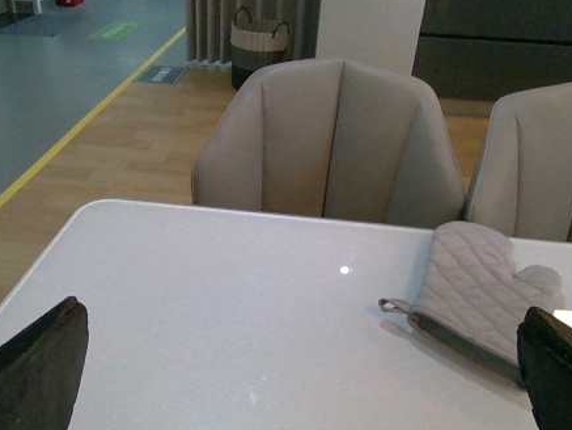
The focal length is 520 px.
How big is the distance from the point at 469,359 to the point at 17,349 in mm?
556

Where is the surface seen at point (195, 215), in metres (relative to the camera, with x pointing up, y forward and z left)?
(-0.001, 0.797, 0.139)

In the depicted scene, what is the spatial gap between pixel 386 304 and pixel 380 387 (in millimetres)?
121

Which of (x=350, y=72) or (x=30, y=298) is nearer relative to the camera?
(x=30, y=298)

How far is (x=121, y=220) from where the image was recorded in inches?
30.37

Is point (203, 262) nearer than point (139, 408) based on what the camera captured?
No

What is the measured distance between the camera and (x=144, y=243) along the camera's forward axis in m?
0.72

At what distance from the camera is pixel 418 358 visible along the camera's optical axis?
0.57m

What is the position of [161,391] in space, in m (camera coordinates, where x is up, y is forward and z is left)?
(-0.173, 0.507, 0.122)

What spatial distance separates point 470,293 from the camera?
623 mm

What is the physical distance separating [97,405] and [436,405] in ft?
1.07

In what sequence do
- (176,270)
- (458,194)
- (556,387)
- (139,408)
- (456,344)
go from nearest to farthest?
(556,387) < (139,408) < (456,344) < (176,270) < (458,194)

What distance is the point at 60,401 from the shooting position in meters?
0.09

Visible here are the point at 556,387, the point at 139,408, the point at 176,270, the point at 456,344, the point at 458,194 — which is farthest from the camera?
the point at 458,194

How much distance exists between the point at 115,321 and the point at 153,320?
0.141ft

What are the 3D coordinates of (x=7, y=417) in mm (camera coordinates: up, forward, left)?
(-28, 71, 39)

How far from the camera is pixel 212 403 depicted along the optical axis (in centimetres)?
49.9

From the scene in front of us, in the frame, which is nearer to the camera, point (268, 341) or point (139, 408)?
point (139, 408)

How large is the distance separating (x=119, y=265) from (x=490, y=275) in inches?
18.47

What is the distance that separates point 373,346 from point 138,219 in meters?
0.40

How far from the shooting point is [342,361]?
55.7cm

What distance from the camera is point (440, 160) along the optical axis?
866 millimetres

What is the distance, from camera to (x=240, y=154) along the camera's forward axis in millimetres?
884
